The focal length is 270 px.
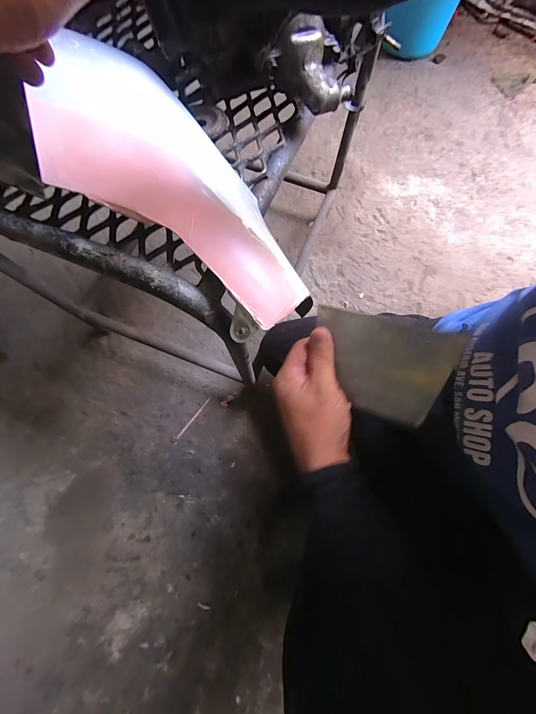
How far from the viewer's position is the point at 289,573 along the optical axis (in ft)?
1.873

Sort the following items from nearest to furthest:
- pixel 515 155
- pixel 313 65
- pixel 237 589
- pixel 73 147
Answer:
pixel 73 147 → pixel 313 65 → pixel 237 589 → pixel 515 155

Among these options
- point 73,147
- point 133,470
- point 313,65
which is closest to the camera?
point 73,147

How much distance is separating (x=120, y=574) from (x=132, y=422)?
1.053 feet

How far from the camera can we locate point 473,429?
10.10 inches

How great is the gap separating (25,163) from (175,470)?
0.610 m

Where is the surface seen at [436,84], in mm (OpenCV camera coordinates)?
(669, -1083, 1080)

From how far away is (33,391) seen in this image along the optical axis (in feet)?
2.247

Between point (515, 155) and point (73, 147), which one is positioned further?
point (515, 155)

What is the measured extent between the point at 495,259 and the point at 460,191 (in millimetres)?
280

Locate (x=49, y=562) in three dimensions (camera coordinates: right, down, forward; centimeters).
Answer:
(-48.1, 45.3, 59.9)

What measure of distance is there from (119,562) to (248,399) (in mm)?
448

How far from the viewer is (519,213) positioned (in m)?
0.906

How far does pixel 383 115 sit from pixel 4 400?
1561mm

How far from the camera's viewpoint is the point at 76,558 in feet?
1.962

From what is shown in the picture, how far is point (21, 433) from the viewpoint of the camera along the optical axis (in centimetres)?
66.6

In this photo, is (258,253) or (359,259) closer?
(258,253)

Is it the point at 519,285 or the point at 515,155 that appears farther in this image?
the point at 515,155

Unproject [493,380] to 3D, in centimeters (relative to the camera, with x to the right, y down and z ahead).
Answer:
(20.3, 2.1, 24.5)

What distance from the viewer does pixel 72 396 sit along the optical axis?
0.690 meters

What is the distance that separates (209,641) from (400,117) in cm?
168.7

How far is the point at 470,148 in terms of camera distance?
986 mm

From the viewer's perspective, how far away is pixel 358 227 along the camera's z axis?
0.874m
